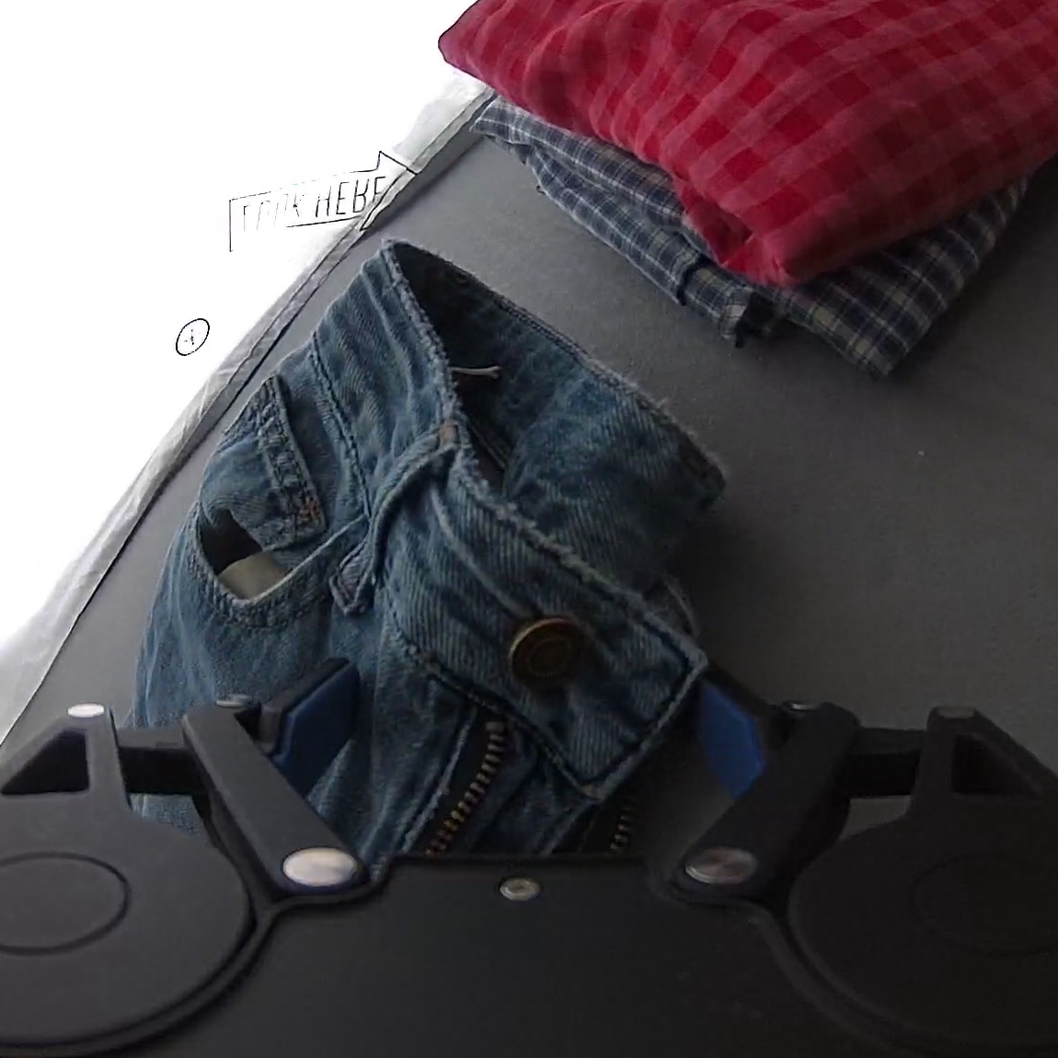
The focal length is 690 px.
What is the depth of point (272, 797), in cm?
6.8
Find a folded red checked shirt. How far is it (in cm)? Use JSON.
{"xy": [844, 47], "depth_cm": 11.7}
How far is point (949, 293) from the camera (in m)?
0.145
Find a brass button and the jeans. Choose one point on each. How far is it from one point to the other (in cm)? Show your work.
Brass button: pixel (551, 647), depth ≈ 11.9 cm
Jeans: pixel (457, 525), depth ≈ 12.9 cm
Offset across the image ≈ 2.7 cm
Depth offset = 12.9 - 11.9 = 1.0 cm
Straight-line distance = sqrt(offset across the image^2 + depth offset^2) = sqrt(2.7^2 + 1.0^2) = 2.9 cm
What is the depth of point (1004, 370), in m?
0.140
